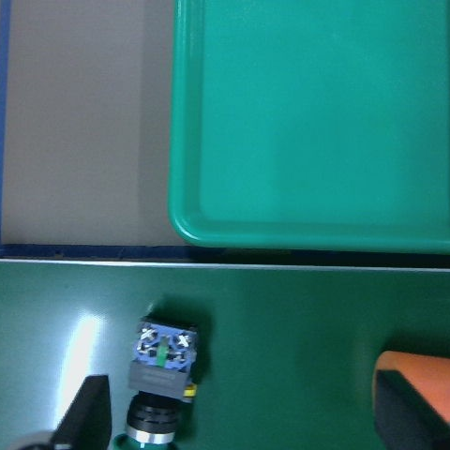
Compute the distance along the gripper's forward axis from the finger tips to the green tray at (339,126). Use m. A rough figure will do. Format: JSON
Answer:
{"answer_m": 0.19}
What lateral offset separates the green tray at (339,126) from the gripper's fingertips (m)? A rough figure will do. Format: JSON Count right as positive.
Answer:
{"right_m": 0.09}
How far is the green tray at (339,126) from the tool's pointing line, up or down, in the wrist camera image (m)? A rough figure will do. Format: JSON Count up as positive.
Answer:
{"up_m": 0.11}
